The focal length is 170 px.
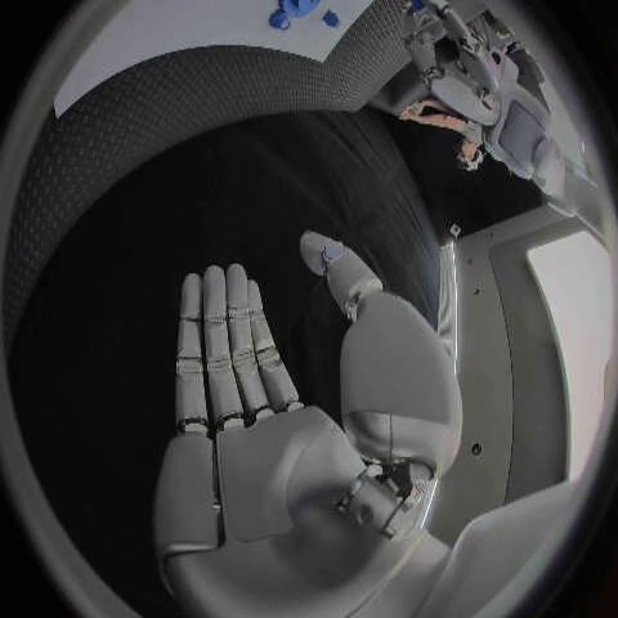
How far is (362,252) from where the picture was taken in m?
1.052
